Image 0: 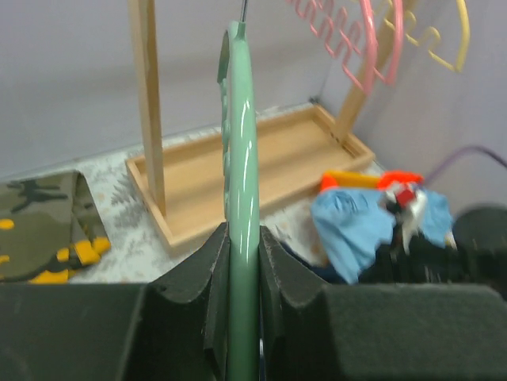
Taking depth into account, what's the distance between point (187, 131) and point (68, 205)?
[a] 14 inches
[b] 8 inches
[a]
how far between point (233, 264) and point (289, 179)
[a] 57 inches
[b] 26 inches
[b]
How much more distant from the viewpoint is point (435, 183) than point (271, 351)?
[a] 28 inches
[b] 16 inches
[a]
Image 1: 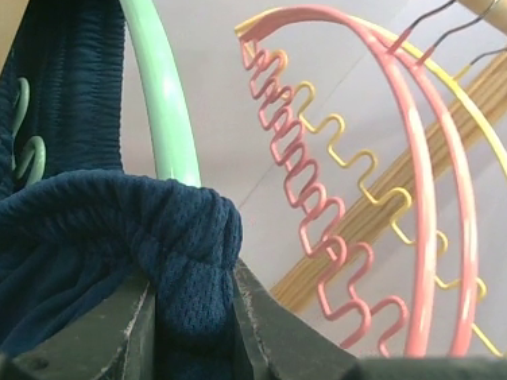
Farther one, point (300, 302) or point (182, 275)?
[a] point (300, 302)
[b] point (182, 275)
[a]
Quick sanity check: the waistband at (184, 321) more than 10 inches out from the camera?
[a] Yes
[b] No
[b]
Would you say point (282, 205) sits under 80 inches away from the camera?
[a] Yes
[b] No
[a]
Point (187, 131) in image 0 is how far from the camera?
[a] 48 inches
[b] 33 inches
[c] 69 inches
[b]
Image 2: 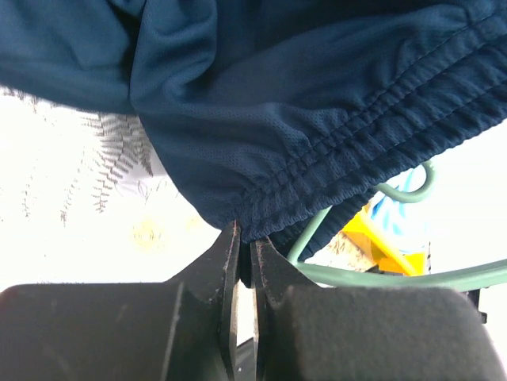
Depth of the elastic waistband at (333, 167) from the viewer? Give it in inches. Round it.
5 inches
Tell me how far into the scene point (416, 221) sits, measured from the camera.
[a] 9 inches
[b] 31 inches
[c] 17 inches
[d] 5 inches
[c]
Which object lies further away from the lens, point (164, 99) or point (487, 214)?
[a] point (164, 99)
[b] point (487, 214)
[b]
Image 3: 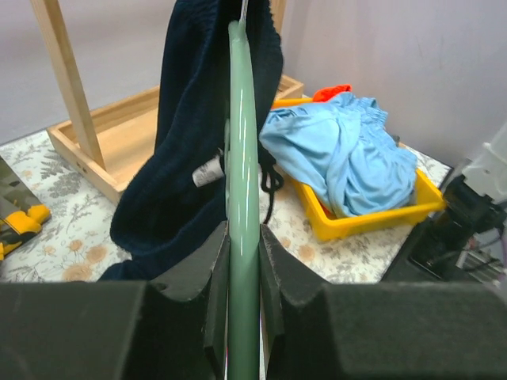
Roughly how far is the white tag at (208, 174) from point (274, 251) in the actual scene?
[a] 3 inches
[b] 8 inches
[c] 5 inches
[b]
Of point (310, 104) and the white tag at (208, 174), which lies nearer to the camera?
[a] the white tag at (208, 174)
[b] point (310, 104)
[a]
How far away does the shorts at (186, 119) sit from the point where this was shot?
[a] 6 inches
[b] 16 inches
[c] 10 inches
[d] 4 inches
[c]
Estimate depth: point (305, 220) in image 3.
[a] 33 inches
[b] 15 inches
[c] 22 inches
[c]
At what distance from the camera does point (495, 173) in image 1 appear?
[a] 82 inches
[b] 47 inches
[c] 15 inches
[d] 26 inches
[d]
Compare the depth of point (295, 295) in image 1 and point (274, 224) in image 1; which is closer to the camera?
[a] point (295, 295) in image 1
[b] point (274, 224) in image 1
[a]
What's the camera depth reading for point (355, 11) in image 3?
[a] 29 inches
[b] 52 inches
[a]
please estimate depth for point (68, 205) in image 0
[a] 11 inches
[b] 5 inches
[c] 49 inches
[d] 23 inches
[d]
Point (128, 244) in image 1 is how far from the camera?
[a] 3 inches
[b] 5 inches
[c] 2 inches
[b]
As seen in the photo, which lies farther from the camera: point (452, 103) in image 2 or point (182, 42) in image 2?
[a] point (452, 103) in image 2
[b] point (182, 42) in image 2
[b]
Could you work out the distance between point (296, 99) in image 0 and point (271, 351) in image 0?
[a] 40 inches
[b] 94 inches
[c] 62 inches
[a]
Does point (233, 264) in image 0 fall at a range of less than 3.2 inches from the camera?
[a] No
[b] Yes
[a]
